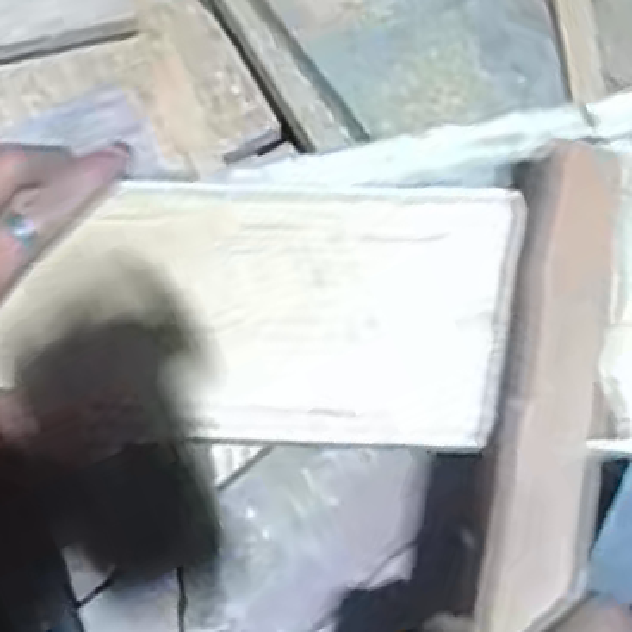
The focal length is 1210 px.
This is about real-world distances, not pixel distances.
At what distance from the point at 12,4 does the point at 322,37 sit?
0.517ft

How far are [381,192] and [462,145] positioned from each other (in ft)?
0.162

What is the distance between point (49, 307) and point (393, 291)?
13.6 cm

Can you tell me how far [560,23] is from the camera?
579 mm

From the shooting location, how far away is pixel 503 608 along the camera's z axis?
1.376 ft

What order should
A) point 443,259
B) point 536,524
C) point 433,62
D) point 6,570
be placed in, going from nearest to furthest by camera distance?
point 536,524
point 443,259
point 433,62
point 6,570

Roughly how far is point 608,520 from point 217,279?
0.188 metres

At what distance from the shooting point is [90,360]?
474 mm

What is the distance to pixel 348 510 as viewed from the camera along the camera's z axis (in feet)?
1.801

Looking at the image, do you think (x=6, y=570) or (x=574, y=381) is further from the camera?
(x=6, y=570)

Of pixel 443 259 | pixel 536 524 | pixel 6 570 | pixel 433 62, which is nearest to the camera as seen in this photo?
pixel 536 524

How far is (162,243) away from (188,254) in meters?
0.011

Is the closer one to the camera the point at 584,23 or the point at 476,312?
the point at 476,312

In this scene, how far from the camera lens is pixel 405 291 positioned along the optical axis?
0.477 metres

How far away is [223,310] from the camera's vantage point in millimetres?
477

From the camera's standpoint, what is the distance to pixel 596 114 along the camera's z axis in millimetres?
522

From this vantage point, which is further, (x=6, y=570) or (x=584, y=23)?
(x=6, y=570)

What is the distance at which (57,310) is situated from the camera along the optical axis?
0.477m

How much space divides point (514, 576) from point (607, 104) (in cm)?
21.8

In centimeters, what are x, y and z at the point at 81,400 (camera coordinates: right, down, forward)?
(-9.1, 3.3, 47.3)

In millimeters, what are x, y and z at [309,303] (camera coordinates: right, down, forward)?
(-3, -5, 477)

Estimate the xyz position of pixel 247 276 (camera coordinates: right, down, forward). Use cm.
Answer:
(-2.7, -1.6, 48.0)

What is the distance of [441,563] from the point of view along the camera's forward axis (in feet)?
1.814
